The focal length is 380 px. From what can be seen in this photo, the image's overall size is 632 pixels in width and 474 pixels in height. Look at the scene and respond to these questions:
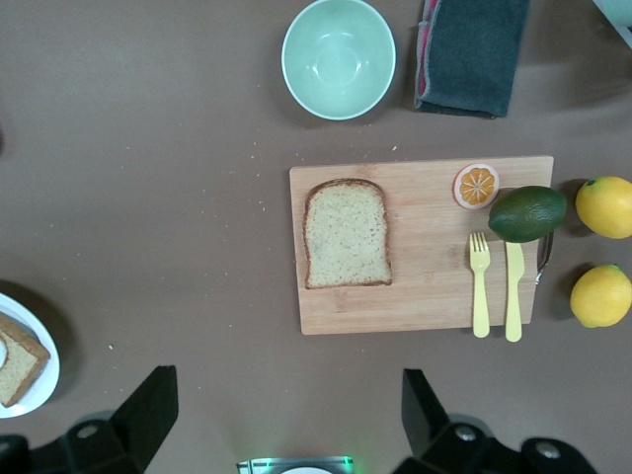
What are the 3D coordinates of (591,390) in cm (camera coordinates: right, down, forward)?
(42.9, 23.9, 59.5)

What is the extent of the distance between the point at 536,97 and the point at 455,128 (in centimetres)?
10.2

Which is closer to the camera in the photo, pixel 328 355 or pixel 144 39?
pixel 144 39

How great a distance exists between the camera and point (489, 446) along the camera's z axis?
100mm

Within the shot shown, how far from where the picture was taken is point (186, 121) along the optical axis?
1.546 ft

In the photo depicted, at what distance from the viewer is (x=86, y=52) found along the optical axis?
0.447 metres

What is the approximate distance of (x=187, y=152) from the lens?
483 millimetres

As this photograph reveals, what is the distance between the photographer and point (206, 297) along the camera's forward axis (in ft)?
1.797

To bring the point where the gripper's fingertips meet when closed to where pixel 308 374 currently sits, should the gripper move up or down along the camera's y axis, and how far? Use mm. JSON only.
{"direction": "down", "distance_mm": 150}

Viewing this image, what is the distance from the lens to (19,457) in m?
0.098

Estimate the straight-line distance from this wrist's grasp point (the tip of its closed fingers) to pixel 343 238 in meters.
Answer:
0.334

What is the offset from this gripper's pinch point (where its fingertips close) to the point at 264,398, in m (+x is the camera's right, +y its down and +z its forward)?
(-0.075, 0.194, 0.440)

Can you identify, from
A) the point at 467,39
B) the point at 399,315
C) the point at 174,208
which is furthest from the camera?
the point at 399,315

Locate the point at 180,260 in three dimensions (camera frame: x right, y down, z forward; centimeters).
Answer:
(-19.2, 3.0, 52.9)

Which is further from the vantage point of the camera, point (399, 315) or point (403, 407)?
point (399, 315)

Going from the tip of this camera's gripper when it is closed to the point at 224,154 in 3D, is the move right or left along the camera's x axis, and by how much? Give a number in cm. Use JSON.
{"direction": "left", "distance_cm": 10.8}

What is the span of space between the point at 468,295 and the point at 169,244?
419 mm

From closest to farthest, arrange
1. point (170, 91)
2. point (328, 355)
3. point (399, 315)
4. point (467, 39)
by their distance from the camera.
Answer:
1. point (467, 39)
2. point (170, 91)
3. point (399, 315)
4. point (328, 355)

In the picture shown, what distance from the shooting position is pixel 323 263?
508 mm

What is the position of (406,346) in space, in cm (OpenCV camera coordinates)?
(13.1, 16.1, 57.1)

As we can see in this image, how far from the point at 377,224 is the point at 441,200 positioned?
8.9cm

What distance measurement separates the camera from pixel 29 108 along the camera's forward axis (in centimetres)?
46.7

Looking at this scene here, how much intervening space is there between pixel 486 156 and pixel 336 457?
0.534m

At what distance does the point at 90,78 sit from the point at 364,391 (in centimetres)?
57.3

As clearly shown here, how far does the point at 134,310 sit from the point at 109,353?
89mm

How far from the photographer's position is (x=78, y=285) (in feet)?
1.781
